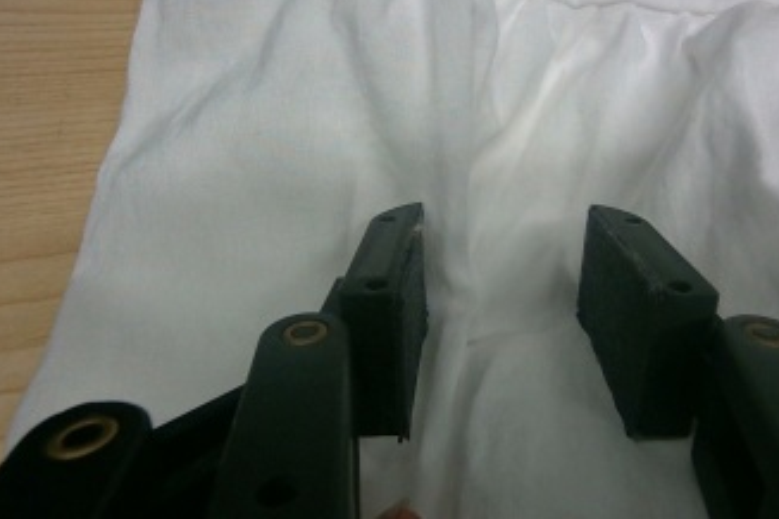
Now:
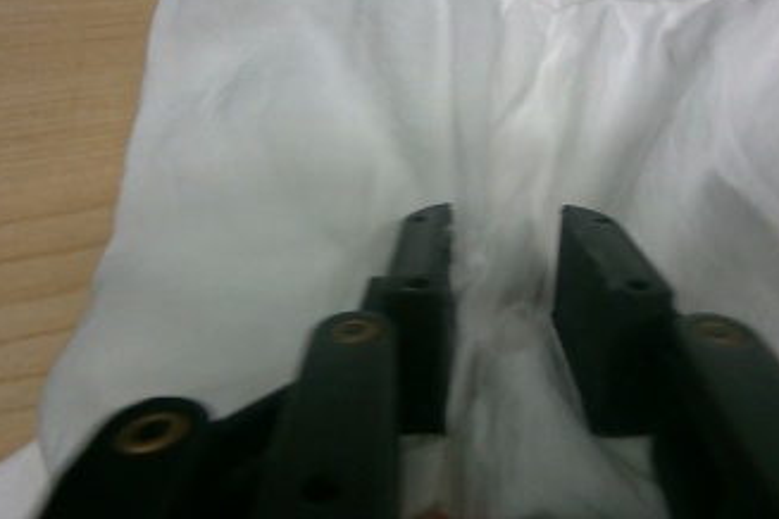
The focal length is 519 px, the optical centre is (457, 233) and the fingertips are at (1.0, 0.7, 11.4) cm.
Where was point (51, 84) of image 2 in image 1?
[35, 117]
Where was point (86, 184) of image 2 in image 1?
[66, 225]
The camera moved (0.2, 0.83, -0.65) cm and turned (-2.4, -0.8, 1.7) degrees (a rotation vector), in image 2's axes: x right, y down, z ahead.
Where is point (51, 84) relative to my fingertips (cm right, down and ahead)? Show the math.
Match in image 1: (35, 117)
Lens distortion: small
With the camera's turn undone = (35, 117) rotated by (2.4, 0.8, -1.7) degrees = (39, 108)
Shift in y = 108 - 84 = 24 px
Pixels from centre = 108 - 233 = -125 px
Depth = (focal length * move down - pixels from centre * move ahead) / shift = (519 * 0.83 - (-125) * (-0.65)) / 24 = (430.77 - 81.25) / 24 = 349.52 / 24 = 14.6 cm
Right of the camera ~ -11.6 cm
Down from the camera ~ -4.3 cm
From the fingertips = (right, down, depth) - fingertips = (-11.6, -4.3, 14.6) - (1.0, 0.7, 11.4) = (-12.6, -5.0, 3.2) cm
Between the fingers? no
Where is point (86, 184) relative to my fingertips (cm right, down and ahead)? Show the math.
Match in image 1: (66, 225)
Lens distortion: small
With the camera's turn undone = (66, 225) rotated by (2.4, 0.8, -1.7) degrees = (76, 215)
Shift in y = 215 - 184 = 31 px
Pixels from centre = 215 - 233 = -18 px
Depth = (focal length * move down - pixels from centre * move ahead) / shift = (519 * 0.83 - (-18) * (-0.65)) / 31 = (430.77 - 11.7) / 31 = 419.07 / 31 = 13.5 cm
Right of the camera ~ -9.8 cm
Down from the camera ~ -1.3 cm
From the fingertips = (right, down, depth) - fingertips = (-9.8, -1.3, 13.5) - (1.0, 0.7, 11.4) = (-10.8, -2.0, 2.1) cm
Between the fingers? no
